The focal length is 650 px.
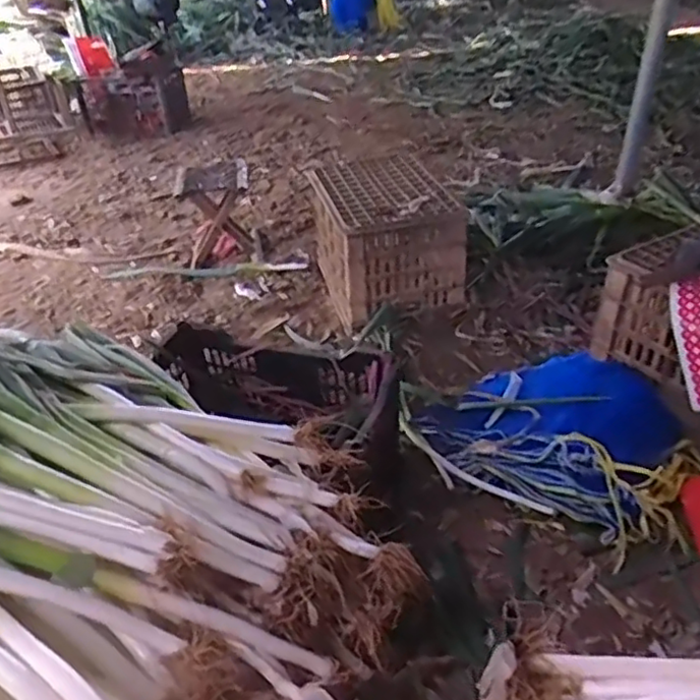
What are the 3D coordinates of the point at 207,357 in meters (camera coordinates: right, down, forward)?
(-0.286, 0.015, 1.291)

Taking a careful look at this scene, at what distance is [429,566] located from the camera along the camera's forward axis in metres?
1.107

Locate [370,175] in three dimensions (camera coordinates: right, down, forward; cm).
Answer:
(6.0, -49.9, 185.7)

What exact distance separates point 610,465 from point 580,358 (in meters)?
0.379

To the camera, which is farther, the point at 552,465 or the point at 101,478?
the point at 552,465

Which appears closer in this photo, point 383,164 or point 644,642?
point 644,642

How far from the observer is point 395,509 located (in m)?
1.151

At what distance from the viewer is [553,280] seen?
184.8 centimetres

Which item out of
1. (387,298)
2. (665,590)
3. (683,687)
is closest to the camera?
(683,687)

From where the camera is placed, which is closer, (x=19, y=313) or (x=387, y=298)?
(x=387, y=298)

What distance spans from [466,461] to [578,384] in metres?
0.328

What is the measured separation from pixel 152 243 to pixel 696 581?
6.148 feet

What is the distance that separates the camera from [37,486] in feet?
2.326

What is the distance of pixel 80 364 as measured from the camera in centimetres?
97.9

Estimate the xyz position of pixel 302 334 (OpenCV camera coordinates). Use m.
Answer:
(-0.134, -0.044, 1.827)

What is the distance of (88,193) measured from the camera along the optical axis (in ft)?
8.739

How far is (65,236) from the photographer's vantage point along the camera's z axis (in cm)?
234.7

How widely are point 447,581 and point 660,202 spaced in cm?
158.8

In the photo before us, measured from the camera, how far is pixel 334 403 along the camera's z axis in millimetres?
1267

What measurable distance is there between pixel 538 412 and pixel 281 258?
111.9cm

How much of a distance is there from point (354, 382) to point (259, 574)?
0.524 m

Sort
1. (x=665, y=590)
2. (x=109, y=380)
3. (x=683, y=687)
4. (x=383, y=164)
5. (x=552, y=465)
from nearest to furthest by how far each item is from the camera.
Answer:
(x=683, y=687) → (x=109, y=380) → (x=665, y=590) → (x=552, y=465) → (x=383, y=164)

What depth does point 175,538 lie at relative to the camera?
2.333ft
